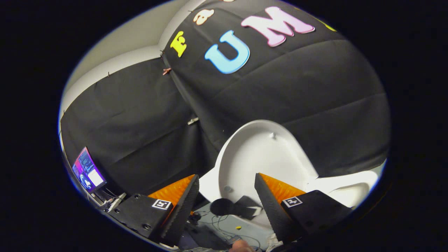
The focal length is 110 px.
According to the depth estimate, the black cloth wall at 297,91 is 0.489m from the camera.
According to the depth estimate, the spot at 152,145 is 0.773m from the camera.
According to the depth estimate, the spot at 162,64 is 1.071m from the camera.
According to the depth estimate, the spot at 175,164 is 0.835m from the camera.
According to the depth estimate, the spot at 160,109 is 0.903m from the camera.
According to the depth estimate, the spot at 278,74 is 0.512m from the camera.
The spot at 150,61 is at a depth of 0.977m.
